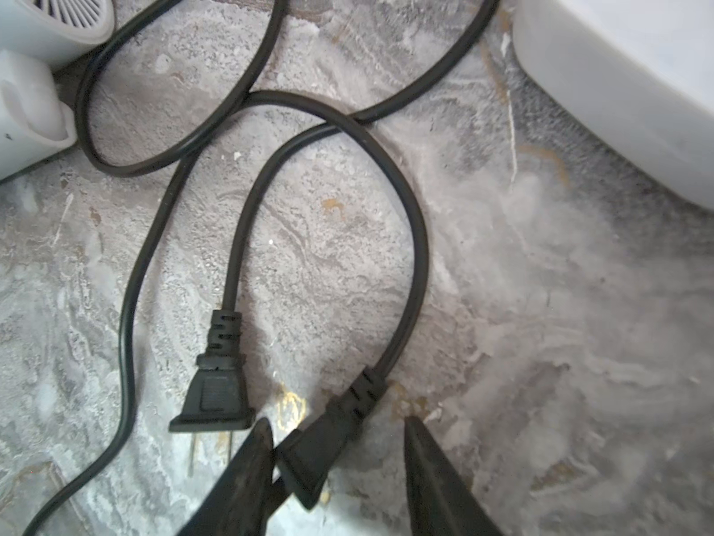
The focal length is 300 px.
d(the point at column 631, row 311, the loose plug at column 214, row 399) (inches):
5.3
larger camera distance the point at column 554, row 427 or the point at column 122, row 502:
point at column 122, row 502
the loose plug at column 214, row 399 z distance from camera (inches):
4.0
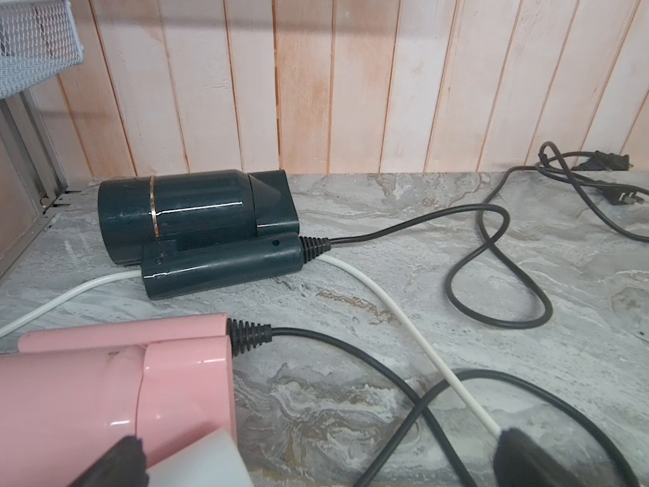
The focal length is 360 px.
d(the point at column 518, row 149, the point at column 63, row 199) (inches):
23.2
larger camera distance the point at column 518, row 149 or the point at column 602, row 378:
point at column 518, row 149
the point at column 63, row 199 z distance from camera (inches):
16.8
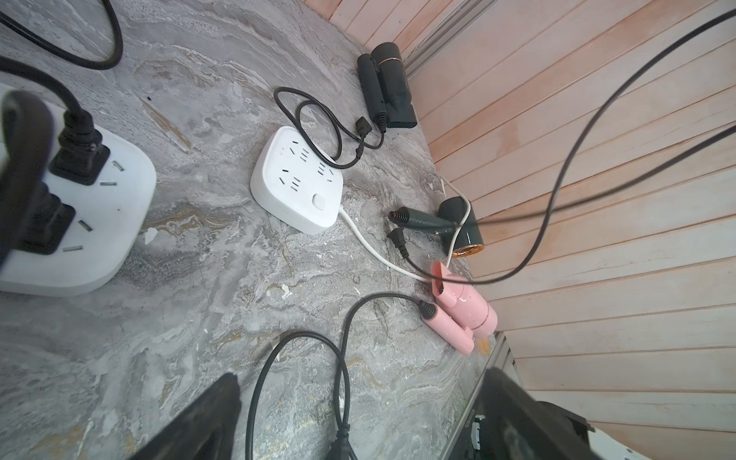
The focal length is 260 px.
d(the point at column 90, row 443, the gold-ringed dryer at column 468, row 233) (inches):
20.8
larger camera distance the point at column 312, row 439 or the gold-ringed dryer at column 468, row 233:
gold-ringed dryer at column 468, row 233
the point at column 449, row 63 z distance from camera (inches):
26.4
